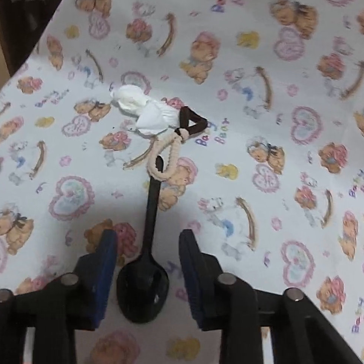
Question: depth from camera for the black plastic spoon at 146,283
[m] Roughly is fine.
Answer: 0.11 meters

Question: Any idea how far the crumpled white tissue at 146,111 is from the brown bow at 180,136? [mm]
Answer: 34 millimeters

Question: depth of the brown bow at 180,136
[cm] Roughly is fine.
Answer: 19 centimeters

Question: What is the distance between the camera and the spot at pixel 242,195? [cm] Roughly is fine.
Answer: 17 centimeters

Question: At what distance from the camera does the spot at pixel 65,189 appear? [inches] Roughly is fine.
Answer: 6 inches

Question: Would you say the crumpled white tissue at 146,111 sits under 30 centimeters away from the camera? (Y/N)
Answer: Y

